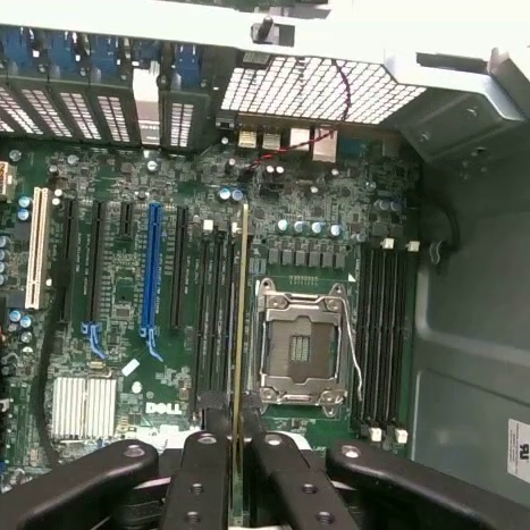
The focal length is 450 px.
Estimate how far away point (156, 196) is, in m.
0.338
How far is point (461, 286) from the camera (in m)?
0.308
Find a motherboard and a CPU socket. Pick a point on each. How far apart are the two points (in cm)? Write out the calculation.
Motherboard: at (129, 249), depth ≈ 33.5 cm
CPU socket: at (303, 343), depth ≈ 34.3 cm
Difference in the image plane ≈ 15.0 cm
Depth difference = 34.3 − 33.5 = 0.8 cm
Total distance = √(difference in the image plane² + depth difference²) = √(15.0² + 0.8²) = 15.0 cm
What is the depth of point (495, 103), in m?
0.218
